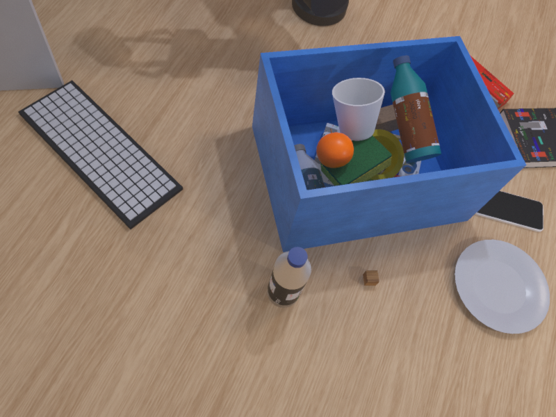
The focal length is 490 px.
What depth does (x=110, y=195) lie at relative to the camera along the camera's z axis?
0.948m

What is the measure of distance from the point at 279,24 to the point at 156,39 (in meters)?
0.305

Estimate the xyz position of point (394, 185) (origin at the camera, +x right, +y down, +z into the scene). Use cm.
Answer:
(18.7, -3.7, 79.3)

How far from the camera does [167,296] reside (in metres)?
0.890

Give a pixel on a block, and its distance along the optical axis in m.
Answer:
(370,278), 0.926 m

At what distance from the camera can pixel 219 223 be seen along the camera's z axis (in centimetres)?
96.7

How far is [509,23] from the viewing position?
1333 millimetres

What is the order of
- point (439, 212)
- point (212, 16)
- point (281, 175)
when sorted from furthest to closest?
point (212, 16) → point (439, 212) → point (281, 175)

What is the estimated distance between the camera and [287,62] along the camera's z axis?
90.4 centimetres

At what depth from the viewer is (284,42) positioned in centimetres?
120.6

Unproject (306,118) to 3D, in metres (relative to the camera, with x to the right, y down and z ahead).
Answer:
(0.061, -0.196, 1.077)

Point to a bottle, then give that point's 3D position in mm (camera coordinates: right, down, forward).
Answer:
[413,113], at (240, -167, 872)

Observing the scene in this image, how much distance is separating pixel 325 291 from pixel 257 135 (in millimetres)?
352

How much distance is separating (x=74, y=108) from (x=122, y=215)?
275mm

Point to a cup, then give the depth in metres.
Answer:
[358,115], 0.860 metres

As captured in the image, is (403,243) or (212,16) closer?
(403,243)

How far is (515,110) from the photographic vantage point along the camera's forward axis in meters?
1.159

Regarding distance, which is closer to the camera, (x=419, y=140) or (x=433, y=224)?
(x=419, y=140)

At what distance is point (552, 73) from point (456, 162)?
19.14 inches

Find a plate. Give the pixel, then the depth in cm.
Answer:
[502,286], 97.1 cm

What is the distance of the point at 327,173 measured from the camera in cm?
90.9
